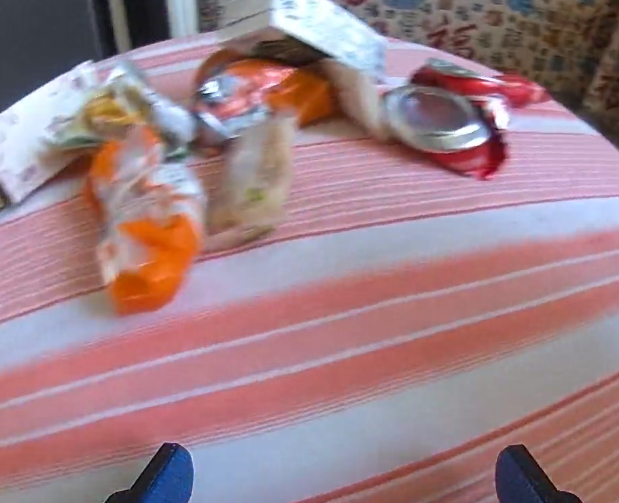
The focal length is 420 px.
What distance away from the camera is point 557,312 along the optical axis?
16.5cm

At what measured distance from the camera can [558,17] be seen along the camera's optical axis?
74.9 centimetres

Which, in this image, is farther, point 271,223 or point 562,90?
point 562,90

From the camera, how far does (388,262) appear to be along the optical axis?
18.4 cm

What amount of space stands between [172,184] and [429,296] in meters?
0.12

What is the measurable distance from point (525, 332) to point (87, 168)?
271 mm

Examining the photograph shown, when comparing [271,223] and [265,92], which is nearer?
[271,223]

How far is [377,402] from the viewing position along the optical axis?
0.14 metres

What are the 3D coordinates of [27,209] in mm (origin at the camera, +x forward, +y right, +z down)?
(224, -179, -36)

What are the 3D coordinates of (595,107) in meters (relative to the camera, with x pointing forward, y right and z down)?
(0.827, 0.688, -0.400)

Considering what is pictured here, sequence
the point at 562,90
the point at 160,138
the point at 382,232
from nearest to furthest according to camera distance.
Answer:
1. the point at 382,232
2. the point at 160,138
3. the point at 562,90

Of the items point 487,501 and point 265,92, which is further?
point 265,92

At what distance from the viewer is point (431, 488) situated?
11.4 centimetres

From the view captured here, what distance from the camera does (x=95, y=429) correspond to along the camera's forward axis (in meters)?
0.13

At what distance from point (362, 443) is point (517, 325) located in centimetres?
8.6

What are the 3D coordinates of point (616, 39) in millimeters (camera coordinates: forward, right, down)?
(703, 691, -553)

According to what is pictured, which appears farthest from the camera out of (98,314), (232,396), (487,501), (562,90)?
(562,90)

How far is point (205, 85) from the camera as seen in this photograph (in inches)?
9.18

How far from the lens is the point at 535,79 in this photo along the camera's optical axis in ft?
2.90

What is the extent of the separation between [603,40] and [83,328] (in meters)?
1.17

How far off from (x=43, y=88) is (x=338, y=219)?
19.0cm

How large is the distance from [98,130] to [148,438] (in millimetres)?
164

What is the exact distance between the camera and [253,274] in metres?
0.18
